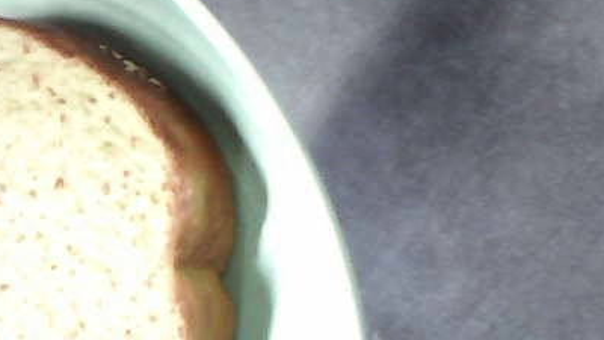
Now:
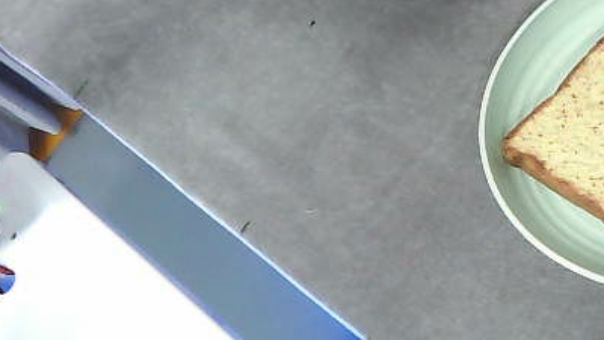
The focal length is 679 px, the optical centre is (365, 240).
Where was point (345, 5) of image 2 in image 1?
[257, 37]
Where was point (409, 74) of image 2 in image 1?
[347, 152]
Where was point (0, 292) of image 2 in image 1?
out of view
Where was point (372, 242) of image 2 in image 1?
out of view
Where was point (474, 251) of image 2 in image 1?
out of view
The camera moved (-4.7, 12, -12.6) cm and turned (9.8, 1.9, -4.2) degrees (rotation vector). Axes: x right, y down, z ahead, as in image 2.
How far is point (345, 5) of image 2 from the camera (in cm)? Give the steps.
Match in image 1: (257, 37)
Lens distortion: small
Corrected for the turn = (257, 37) rotated by (-9.8, -1.9, 4.2) degrees = (249, 150)
Disparity in y = 150 - 5 = 145 px
Pixels from centre = 150 - 240 = -90 px
Depth = (focal length × move down - pixels from centre × move ahead) / disparity = (679 × 12 - (-90) × (-12.6)) / 145 = (8148 - 1134) / 145 = 7014 / 145 = 48.4 cm
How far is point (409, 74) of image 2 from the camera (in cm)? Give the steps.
Match in image 1: (347, 152)
Lens distortion: small
Corrected for the turn = (347, 152) rotated by (-9.8, -1.9, 4.2) degrees = (327, 267)
Disparity in y = 267 - 74 = 193 px
Pixels from centre = 267 - 240 = 27 px
Depth = (focal length × move down - pixels from centre × move ahead) / disparity = (679 × 12 - 27 × (-12.6)) / 193 = (8148 - (-340.2)) / 193 = 8488.2 / 193 = 44.0 cm
